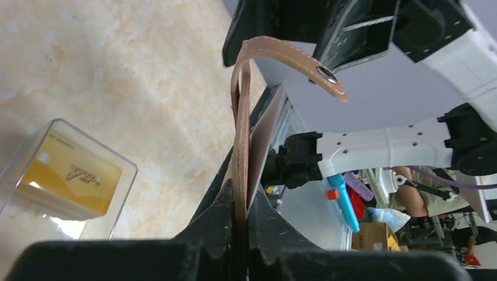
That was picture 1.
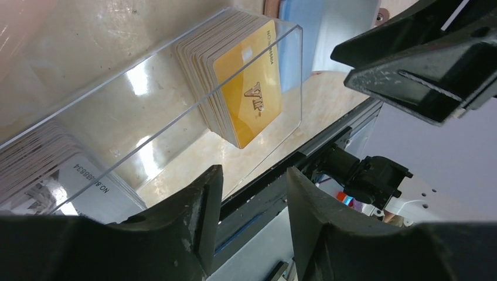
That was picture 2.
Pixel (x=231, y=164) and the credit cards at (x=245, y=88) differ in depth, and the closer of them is the credit cards at (x=245, y=88).
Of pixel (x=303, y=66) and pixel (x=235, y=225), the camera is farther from pixel (x=235, y=225).
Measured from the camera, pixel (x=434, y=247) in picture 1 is 482.1 centimeters away.
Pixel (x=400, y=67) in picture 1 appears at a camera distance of 70.9 centimeters.
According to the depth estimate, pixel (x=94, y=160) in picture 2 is 12.9 centimeters from the camera.
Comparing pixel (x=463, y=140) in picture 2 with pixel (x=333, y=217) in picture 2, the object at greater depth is pixel (x=463, y=140) in picture 2.
